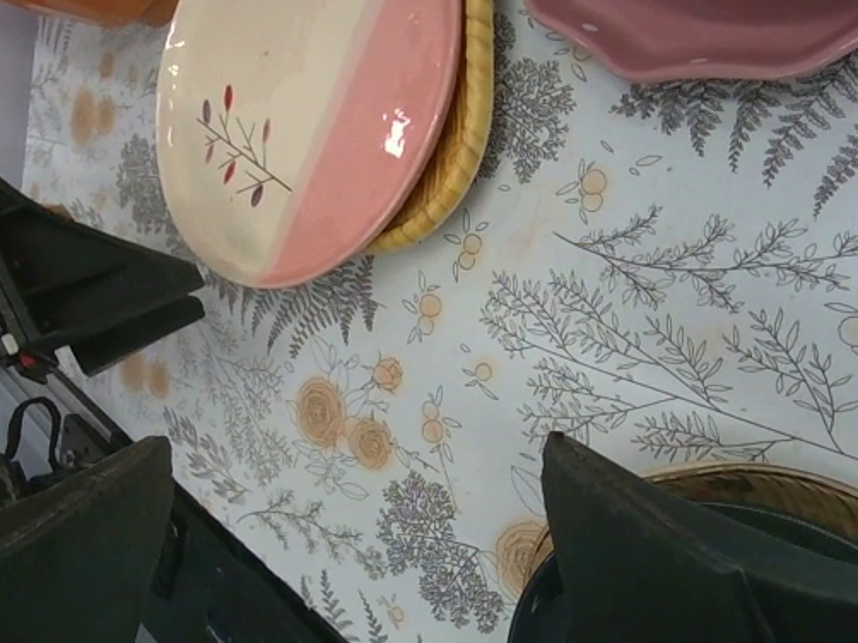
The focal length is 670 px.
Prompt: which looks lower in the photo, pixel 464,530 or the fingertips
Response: Pixel 464,530

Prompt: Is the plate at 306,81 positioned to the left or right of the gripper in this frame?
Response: Left

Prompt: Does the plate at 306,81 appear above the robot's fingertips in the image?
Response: Yes

